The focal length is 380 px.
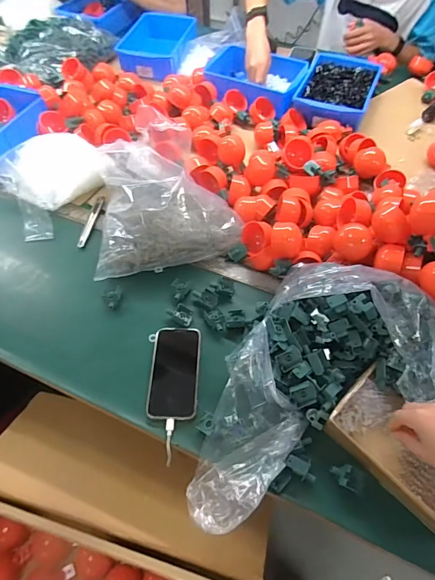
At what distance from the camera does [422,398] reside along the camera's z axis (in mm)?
512

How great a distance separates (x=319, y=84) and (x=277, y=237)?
0.583 m

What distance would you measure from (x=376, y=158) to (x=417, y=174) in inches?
4.89

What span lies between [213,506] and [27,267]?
53.9 centimetres

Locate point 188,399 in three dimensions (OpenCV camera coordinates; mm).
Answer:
(-43, 163, 563)

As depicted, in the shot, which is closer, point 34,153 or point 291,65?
point 34,153

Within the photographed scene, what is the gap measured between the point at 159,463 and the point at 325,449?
26.7 cm

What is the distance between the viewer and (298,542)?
1.091 m

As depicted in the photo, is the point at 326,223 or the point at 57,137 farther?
the point at 57,137

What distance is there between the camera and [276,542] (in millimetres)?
1098

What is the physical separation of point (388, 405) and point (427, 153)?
0.621 meters

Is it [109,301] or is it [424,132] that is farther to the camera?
[424,132]

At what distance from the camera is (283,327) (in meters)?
0.552

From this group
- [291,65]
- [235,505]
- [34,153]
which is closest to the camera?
[235,505]

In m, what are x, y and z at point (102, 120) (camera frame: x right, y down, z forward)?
(-0.279, -0.412, 0.921)

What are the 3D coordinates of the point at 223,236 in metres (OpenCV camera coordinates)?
(0.011, -0.099, 0.702)

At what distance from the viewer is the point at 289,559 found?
1.075 meters

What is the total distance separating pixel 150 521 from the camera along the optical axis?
0.561m

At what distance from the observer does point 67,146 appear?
826mm

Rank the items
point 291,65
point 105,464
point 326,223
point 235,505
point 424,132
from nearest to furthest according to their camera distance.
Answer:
point 235,505 → point 105,464 → point 326,223 → point 424,132 → point 291,65

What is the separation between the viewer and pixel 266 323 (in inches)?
22.20

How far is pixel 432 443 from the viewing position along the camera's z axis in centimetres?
43.3

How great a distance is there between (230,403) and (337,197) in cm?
44.6
